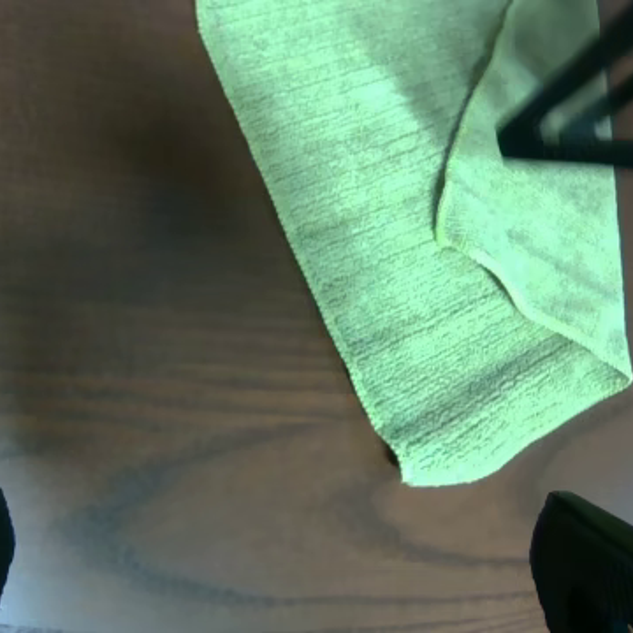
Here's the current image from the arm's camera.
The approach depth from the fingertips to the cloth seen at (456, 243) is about 0.201 metres.
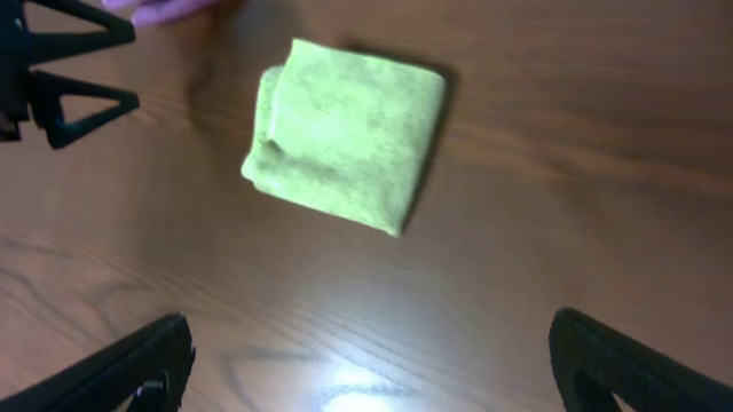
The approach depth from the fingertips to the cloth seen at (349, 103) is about 0.230 metres.
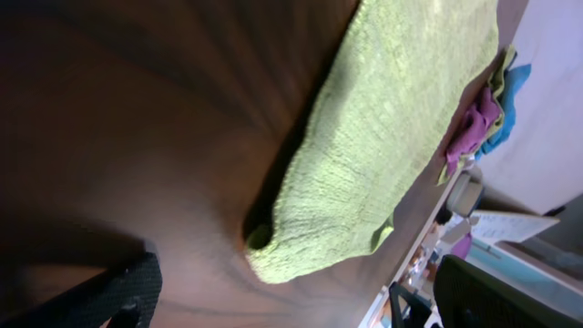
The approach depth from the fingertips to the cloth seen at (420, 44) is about 0.134 metres.
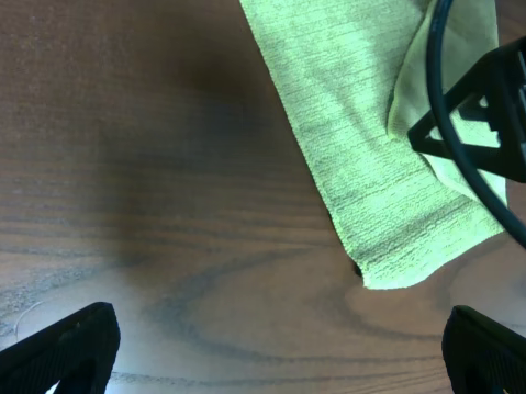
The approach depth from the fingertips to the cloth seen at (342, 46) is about 0.220 metres.
